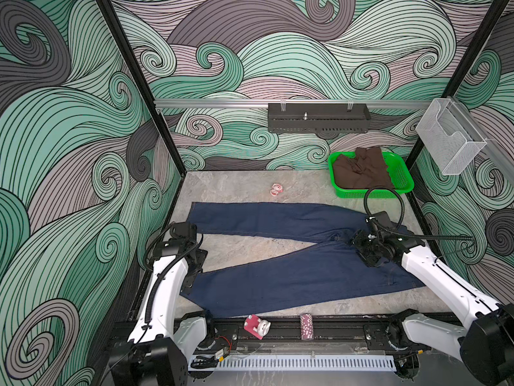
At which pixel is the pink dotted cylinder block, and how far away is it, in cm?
(306, 322), 74.7 cm
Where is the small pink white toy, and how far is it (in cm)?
(277, 188), 113.1 cm
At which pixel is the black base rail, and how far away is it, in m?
(228, 332), 0.750 m
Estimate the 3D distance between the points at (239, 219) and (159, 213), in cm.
37.1
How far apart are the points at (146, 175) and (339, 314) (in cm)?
92.2
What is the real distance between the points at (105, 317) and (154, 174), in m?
0.56
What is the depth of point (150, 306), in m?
0.43
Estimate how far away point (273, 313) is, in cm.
79.9
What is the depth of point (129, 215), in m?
0.86
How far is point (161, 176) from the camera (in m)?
1.09
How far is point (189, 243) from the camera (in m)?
0.58
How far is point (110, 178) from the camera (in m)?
0.76
